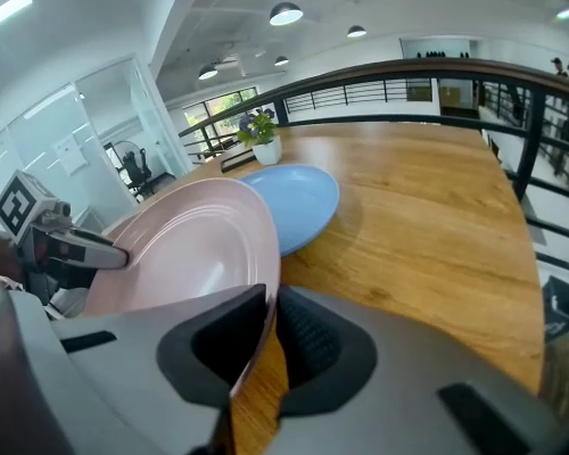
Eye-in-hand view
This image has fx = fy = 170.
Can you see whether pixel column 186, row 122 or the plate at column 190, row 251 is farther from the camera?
pixel column 186, row 122
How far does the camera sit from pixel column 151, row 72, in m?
1.501 m
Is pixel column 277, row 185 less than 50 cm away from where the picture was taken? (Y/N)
Y
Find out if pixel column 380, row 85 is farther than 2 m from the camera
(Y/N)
Y
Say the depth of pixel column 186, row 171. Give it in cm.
238.4 cm
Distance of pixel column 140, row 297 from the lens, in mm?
157 mm
